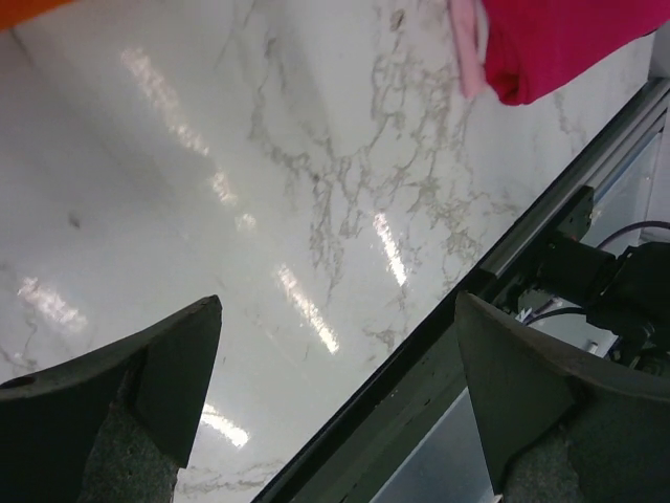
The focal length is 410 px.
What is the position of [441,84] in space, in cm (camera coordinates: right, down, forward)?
(6.4, -10.9, 26.2)

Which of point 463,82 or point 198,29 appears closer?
point 198,29

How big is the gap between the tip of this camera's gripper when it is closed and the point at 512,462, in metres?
0.074

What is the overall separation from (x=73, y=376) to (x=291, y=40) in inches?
6.62

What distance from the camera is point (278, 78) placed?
0.193m

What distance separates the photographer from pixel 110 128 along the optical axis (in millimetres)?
157

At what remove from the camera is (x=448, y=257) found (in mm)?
345

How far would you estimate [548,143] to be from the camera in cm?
38.1

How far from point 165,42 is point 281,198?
0.290 feet

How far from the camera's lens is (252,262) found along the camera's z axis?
22.2 centimetres

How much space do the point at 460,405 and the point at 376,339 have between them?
21.3cm

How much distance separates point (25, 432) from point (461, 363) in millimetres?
414

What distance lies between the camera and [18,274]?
0.156 meters

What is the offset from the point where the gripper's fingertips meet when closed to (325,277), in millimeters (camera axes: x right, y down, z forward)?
(-9, -4, 112)

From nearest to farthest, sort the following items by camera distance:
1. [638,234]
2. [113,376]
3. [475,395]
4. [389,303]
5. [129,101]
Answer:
[113,376] → [475,395] → [129,101] → [389,303] → [638,234]

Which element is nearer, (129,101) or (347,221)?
(129,101)

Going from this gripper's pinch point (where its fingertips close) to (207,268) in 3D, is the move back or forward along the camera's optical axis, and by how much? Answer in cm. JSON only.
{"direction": "forward", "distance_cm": 5.7}

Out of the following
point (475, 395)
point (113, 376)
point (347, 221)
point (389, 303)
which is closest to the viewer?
point (113, 376)

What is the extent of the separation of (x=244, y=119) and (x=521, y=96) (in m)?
0.180

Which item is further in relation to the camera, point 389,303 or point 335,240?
point 389,303

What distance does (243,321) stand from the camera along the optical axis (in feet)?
0.766

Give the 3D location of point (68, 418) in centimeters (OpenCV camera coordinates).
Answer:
(-4.4, 2.7, 6.6)

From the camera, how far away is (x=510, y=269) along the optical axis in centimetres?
41.8

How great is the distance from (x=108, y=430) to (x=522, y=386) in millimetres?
88

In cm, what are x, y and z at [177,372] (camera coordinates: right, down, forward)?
(-4.4, 3.2, 10.9)

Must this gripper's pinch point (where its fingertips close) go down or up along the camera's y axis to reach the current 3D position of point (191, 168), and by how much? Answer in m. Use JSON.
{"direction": "up", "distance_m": 0.057}

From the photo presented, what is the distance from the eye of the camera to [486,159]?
1.072ft
